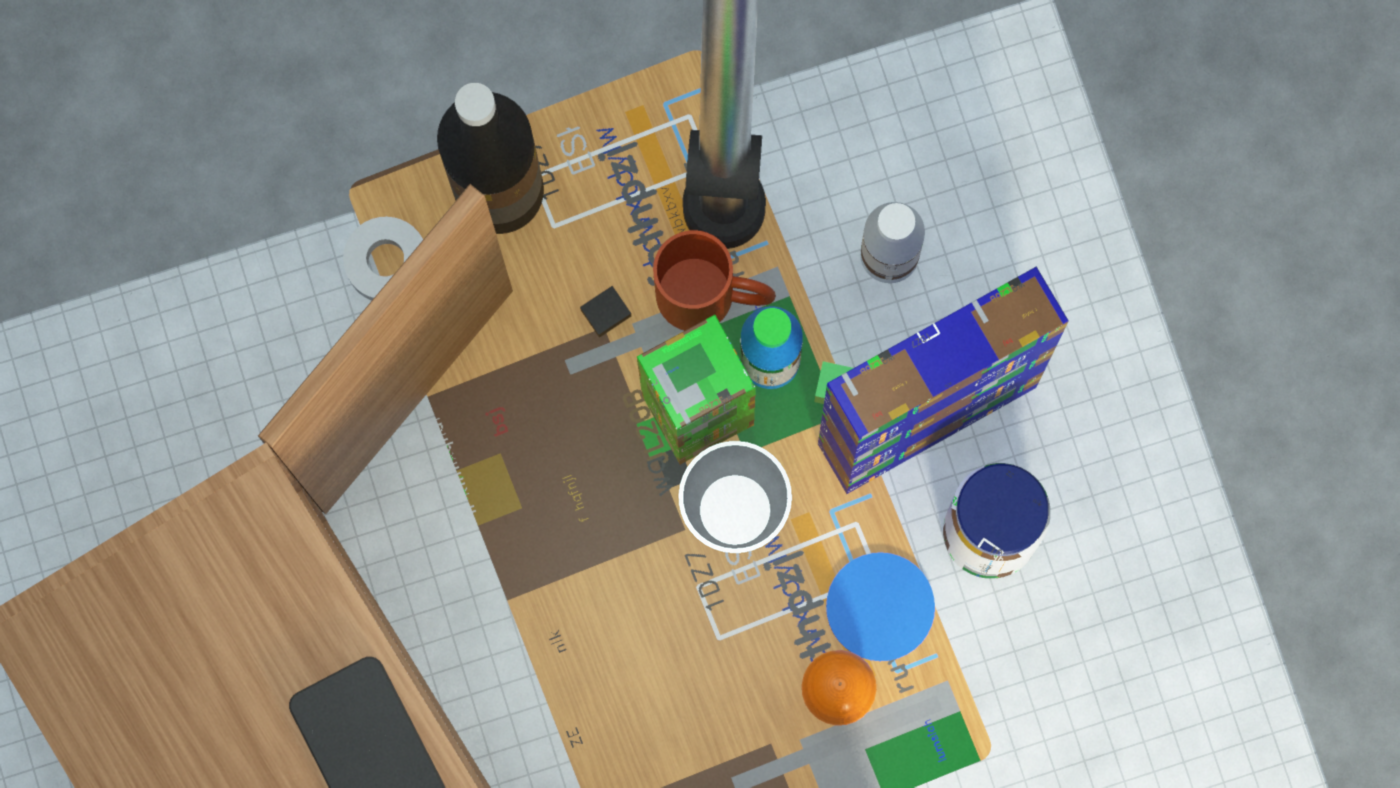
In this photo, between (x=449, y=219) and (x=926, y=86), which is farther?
(x=926, y=86)

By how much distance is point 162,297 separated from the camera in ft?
10.020

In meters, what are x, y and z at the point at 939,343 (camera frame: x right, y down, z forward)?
(0.181, -0.038, 2.738)

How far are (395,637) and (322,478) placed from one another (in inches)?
6.65

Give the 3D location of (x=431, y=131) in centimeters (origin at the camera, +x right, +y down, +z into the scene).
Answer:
(-27.6, -27.0, 372.0)

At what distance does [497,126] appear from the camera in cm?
282.2

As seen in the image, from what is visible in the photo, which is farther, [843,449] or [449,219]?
[843,449]

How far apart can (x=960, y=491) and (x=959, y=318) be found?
192 mm

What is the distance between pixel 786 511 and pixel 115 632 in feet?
1.915

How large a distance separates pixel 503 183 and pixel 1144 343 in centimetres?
56.6

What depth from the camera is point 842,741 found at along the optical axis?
2.985 metres

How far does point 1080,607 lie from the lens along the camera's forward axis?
9.853ft

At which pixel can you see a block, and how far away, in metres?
(605, 311), 3.034 metres

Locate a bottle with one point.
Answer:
(492, 155)

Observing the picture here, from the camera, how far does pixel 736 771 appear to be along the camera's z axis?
2982 millimetres

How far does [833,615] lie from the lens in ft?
9.840

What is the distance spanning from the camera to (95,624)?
264.1 cm

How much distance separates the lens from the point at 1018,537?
2.869 m

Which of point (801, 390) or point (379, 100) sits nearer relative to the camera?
point (801, 390)
